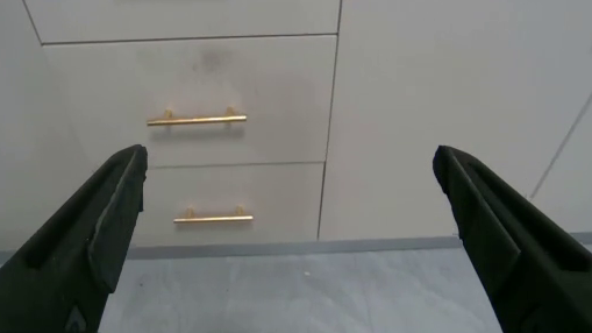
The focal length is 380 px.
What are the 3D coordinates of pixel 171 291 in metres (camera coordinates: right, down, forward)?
(-0.265, 0.265, 0.787)

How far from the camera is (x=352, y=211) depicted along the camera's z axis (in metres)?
0.736

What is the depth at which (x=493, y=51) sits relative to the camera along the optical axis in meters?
0.556

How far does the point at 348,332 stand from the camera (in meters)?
0.756

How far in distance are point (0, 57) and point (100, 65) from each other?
0.134 metres

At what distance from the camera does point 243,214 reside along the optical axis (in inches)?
27.85

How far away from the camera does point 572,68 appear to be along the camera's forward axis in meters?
0.594

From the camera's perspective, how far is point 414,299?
82.4 centimetres

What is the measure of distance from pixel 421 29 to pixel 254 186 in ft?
1.166

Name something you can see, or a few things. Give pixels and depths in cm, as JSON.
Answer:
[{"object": "drawers", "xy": [197, 97], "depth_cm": 54.3}]

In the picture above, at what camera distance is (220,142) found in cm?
59.8

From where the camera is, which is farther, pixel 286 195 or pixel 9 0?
pixel 286 195

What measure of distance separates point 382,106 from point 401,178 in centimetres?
16.3

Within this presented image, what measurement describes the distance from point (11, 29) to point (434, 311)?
0.877 metres

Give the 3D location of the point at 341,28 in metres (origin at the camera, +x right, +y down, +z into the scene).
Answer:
(0.058, -0.182, 0.506)

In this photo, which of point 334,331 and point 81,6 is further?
point 334,331

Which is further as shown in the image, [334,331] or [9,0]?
[334,331]

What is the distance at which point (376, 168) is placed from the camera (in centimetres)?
67.1
